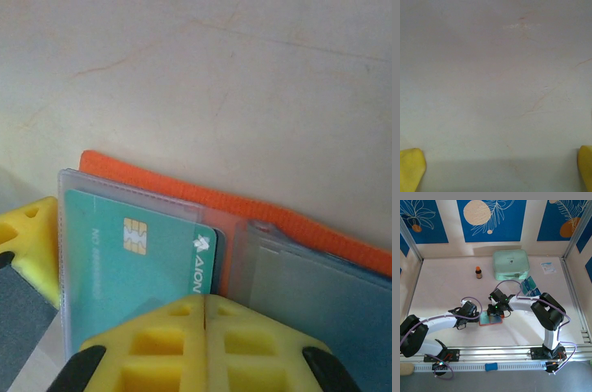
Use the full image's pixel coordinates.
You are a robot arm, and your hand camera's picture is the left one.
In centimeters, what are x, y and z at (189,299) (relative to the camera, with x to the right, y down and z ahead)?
(-0.2, 2.8, 8.6)

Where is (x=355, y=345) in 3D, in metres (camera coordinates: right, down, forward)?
(0.037, 0.034, 0.073)

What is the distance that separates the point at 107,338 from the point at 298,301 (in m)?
0.045

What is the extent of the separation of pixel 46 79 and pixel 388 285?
0.128m

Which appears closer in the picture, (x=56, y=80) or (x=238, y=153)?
(x=238, y=153)

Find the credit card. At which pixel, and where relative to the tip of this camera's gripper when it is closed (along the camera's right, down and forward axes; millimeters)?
[136,262], offset (-21, -13, 5)

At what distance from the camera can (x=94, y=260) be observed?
0.348 ft

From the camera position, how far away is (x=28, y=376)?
0.210 m

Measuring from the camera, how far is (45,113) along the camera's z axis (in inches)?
5.00

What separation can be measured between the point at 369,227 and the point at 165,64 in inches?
2.64

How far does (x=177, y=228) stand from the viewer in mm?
89

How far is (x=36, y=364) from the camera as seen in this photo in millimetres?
197

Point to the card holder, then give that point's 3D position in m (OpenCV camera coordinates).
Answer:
(292, 274), at (0.023, 0.019, 0.077)

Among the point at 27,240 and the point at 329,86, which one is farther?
the point at 27,240

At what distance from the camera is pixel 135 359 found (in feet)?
0.198

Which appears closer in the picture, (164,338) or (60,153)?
(164,338)

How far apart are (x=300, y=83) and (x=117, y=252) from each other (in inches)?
2.78

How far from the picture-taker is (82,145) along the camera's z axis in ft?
0.390

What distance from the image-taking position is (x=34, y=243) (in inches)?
4.21
